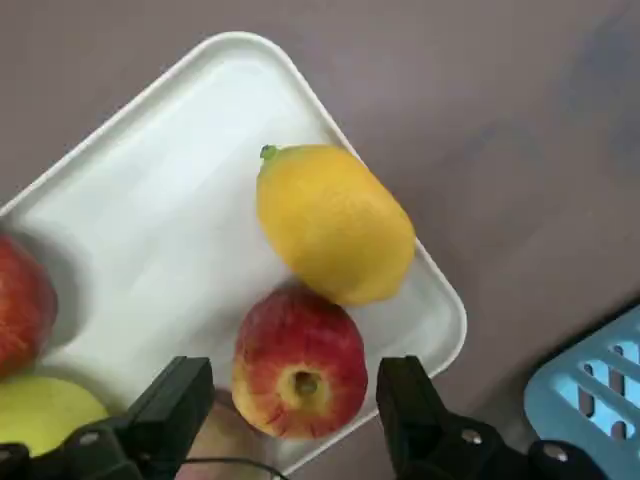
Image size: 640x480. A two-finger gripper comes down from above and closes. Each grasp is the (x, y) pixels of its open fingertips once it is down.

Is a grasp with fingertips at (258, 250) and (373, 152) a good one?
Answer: Yes

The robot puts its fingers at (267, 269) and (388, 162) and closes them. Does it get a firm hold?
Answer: Yes

